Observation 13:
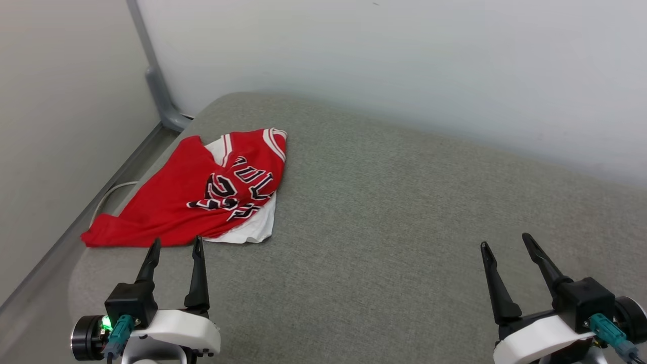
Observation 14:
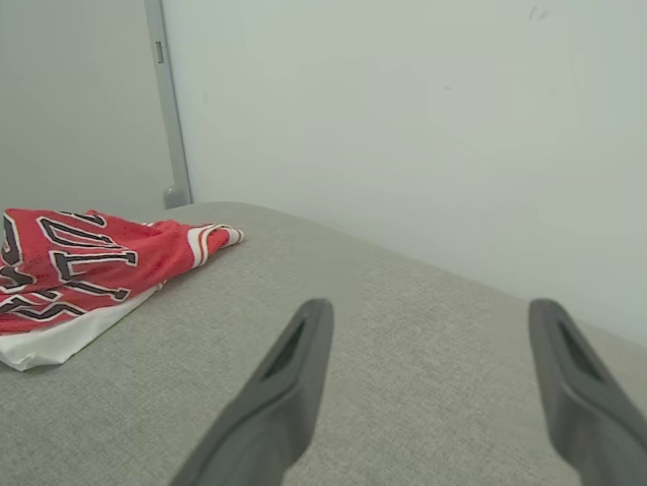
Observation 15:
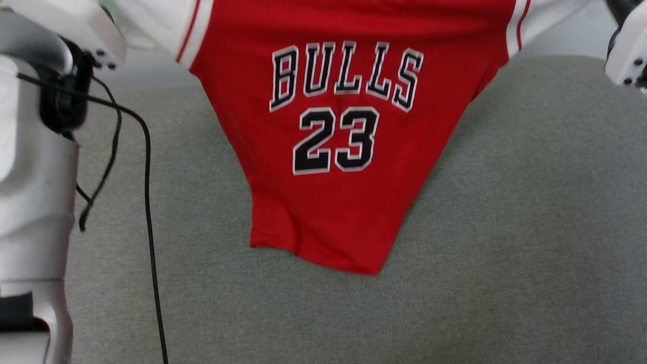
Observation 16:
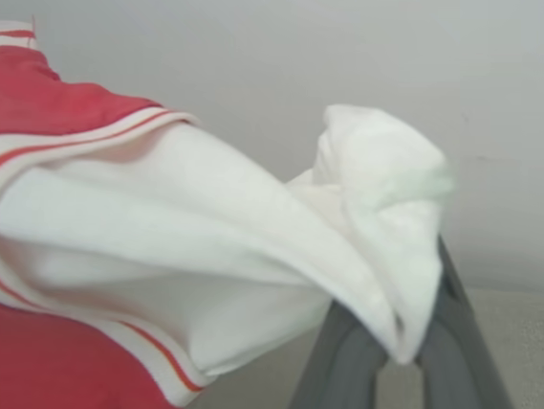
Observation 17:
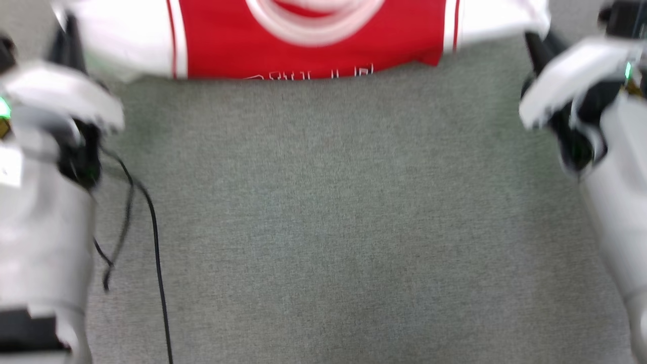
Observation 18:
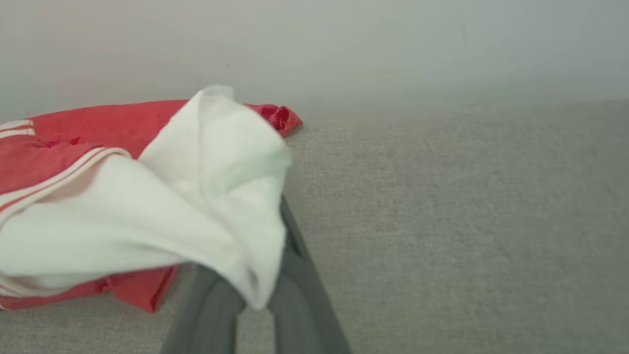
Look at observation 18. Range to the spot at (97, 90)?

That's 39.2 centimetres.

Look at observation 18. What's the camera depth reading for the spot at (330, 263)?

Close to 19.0 centimetres.

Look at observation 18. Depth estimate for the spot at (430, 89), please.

Maybe 42.4 centimetres.

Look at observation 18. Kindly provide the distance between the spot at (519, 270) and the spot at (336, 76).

Roughly 27.1 centimetres.

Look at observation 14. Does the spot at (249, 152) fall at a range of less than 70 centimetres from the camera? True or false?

False

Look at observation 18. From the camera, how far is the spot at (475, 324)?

I'd say 17.0 centimetres.

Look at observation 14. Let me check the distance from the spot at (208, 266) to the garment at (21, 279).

Close to 14.9 centimetres.

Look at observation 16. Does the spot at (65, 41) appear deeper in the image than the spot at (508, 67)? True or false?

True

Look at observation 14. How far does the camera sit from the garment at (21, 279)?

The camera is 40.8 centimetres from the garment at (21, 279).

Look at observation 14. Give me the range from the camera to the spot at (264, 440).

7.6 centimetres, roughly.

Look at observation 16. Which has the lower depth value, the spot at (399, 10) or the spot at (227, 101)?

The spot at (399, 10) is closer.

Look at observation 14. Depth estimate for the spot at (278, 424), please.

Estimated at 8.0 centimetres.

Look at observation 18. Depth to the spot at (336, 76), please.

It's 40.4 centimetres away.

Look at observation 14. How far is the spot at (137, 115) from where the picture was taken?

It's roughly 101.4 centimetres from the lens.

